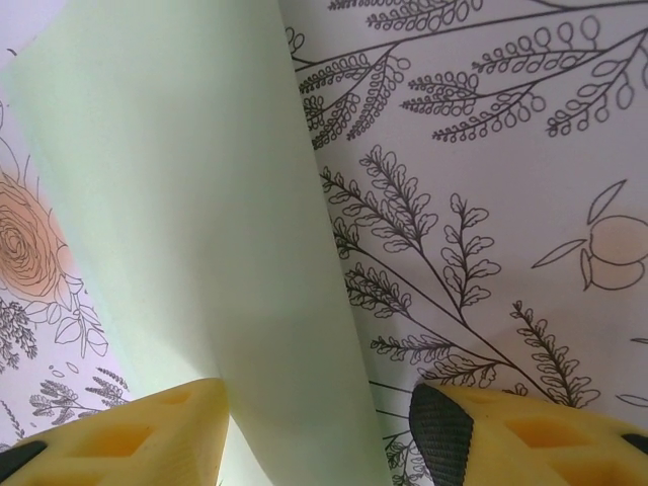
Tell me the distance from the viewpoint to the point at (265, 428). No need to be exact. Tell me briefly. Answer: Close to 0.10m.
Judge whether the point at (99, 76) lies more than 0.04m away from the camera. Answer: yes
Judging from the image, how far is the point at (99, 76) from the point at (522, 157)? No need to be exact. Tell me briefly. Answer: Best guess: 0.09m.
How far from the point at (303, 435) is the point at (395, 330)? No need to be exact. Tell me briefly. Answer: About 0.04m, straight-line.
I want to know how far the point at (395, 330) is from the camera. No need to be exact. Tell me briefly. Answer: It's about 0.09m away.
how far is the point at (265, 428) from the point at (167, 56) in real life
No need to be exact. Tell me briefly. Answer: Roughly 0.09m.
Could you estimate how far the point at (524, 222) is from the camera? No need to be exact. Tell me briefly. Answer: The point at (524, 222) sits about 0.07m away.
